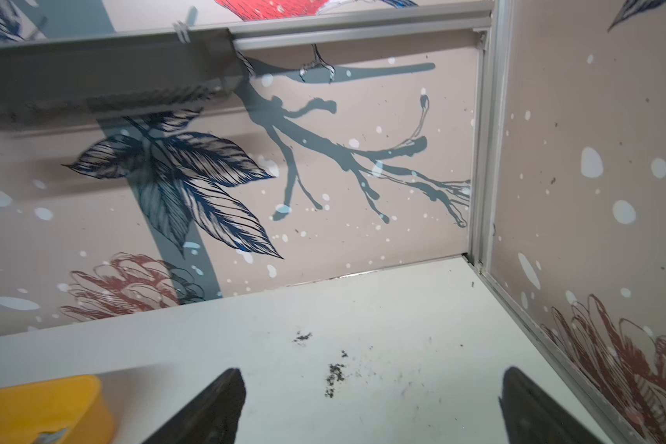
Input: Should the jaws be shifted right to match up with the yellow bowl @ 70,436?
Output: No
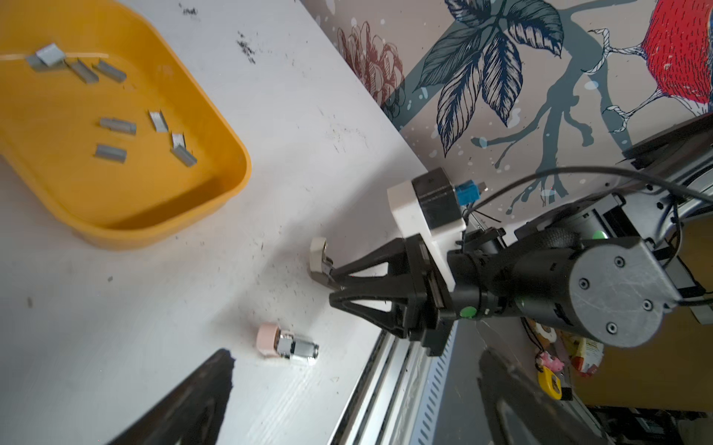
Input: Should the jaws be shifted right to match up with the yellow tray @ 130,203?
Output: No
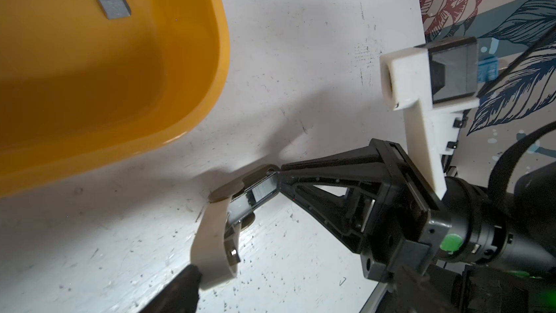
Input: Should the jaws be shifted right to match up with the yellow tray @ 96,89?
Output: No
